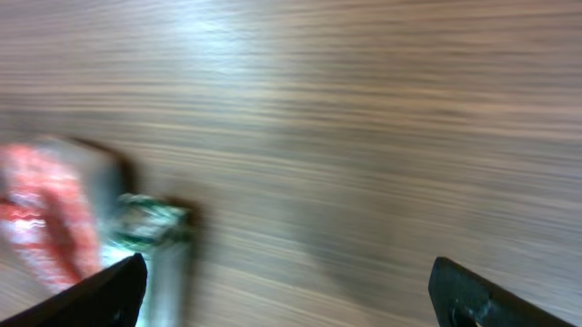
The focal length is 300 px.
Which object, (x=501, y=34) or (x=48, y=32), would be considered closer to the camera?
(x=501, y=34)

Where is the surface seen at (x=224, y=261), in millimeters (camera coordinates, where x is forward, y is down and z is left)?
(158, 53, 34)

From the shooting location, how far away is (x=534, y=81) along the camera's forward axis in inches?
3.53

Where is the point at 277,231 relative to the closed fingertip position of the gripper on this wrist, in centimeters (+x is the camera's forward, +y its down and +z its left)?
(4.5, -0.2, 0.5)

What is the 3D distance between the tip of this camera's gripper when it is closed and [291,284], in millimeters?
57

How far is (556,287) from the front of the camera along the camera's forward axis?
0.103 m

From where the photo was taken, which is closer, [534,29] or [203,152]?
[534,29]

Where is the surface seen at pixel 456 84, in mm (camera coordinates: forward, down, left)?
(97, -26, -56)

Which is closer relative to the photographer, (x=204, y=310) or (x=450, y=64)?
(x=450, y=64)

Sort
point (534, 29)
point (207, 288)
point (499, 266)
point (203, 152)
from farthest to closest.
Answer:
point (207, 288)
point (203, 152)
point (499, 266)
point (534, 29)

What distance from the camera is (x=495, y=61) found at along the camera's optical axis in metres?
0.092

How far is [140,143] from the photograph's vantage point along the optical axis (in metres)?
0.157

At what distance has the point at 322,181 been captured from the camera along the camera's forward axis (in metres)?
0.124

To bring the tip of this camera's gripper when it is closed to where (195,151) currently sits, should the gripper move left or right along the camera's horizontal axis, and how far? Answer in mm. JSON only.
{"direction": "left", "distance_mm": 46}

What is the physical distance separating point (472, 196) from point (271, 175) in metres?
0.079

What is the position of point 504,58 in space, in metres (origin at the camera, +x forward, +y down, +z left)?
(0.091, -0.032, -0.067)

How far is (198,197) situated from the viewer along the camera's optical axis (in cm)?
15.2

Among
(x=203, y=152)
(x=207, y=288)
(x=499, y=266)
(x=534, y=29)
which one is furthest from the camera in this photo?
(x=207, y=288)

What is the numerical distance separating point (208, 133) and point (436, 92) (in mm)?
97

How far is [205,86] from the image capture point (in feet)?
0.436

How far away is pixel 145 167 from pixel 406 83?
0.136 metres

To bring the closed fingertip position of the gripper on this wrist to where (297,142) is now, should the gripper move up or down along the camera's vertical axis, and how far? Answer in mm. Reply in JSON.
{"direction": "up", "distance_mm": 44}

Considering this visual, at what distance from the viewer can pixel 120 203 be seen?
167 mm

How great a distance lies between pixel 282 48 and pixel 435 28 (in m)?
0.054

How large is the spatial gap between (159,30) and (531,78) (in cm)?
14.5

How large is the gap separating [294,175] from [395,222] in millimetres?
46

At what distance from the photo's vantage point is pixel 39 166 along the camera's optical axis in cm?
14.9
